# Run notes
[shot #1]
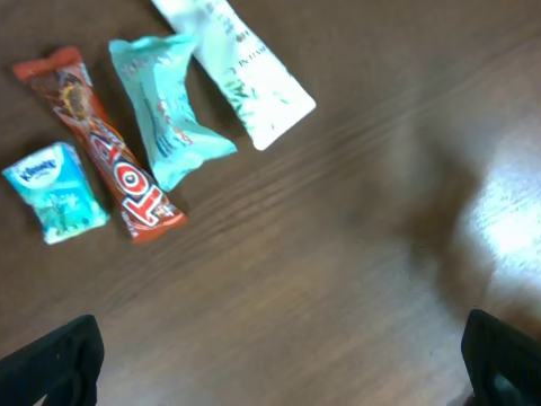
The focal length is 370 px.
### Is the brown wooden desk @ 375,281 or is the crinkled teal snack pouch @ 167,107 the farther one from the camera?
the brown wooden desk

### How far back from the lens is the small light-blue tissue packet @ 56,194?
30.5 centimeters

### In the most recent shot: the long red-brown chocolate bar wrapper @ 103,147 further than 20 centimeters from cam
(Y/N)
Y

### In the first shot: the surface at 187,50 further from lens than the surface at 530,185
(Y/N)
N

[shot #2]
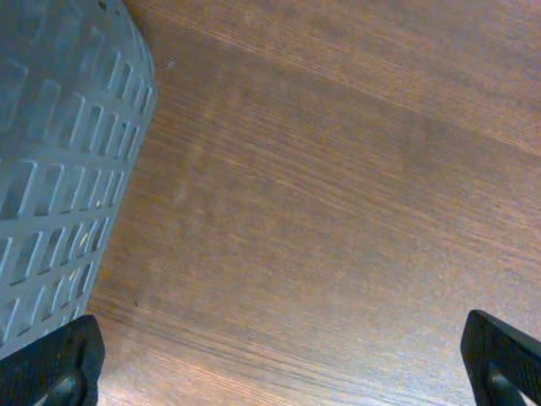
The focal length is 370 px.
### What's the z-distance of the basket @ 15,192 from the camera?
16.2 centimeters

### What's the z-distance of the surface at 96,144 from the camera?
22.2 centimeters

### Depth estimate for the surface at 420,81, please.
32.1 centimeters

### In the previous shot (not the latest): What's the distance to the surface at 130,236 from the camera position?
34.8 centimeters

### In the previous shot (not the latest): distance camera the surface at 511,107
37.7 centimeters

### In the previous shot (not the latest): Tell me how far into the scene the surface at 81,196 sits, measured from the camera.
30.9 centimeters

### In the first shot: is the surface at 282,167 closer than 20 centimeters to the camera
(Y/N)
N

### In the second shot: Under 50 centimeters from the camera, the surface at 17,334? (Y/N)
Y

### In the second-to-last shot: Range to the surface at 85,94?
30.6 centimeters

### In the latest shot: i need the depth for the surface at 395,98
32.2 centimeters

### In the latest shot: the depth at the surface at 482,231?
31.8 centimeters

